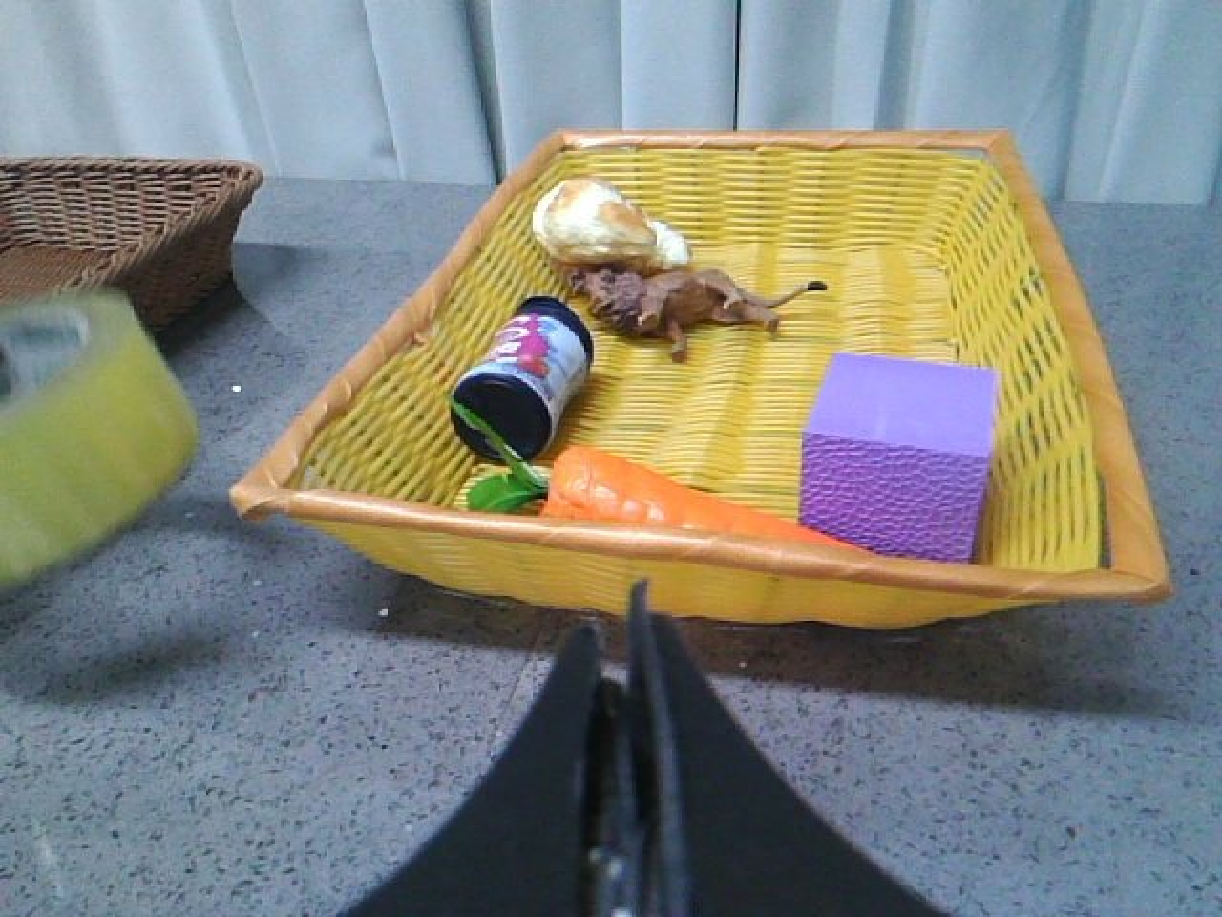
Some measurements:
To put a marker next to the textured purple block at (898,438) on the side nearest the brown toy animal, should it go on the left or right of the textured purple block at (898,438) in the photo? left
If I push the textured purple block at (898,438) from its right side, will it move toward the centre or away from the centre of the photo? toward the centre
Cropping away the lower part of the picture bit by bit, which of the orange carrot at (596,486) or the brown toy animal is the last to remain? the brown toy animal
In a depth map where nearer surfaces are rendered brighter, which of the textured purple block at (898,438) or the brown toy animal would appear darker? the brown toy animal
